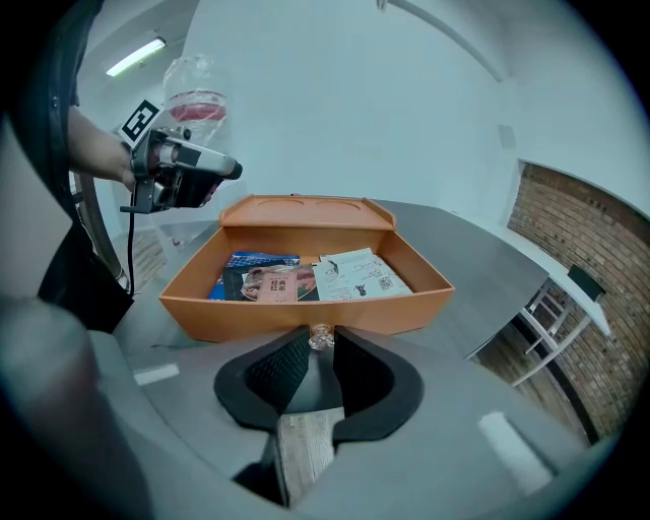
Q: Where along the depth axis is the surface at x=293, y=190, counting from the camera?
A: Maybe 28 inches.
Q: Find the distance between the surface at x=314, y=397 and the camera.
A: Close to 3 inches.
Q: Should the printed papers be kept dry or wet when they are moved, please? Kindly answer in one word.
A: Dry
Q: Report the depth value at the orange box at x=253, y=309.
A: That's 4 inches.
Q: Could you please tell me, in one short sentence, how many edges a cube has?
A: A cube has twelve edges.
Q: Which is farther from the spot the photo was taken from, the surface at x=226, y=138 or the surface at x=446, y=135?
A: Farther: the surface at x=446, y=135
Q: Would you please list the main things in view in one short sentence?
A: There is an open orange box holding printed papers, a clear plastic bottle, a black gripper, a person's arm with a handheld device, a grey table and a brick wall.
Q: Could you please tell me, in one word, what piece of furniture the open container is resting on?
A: Table
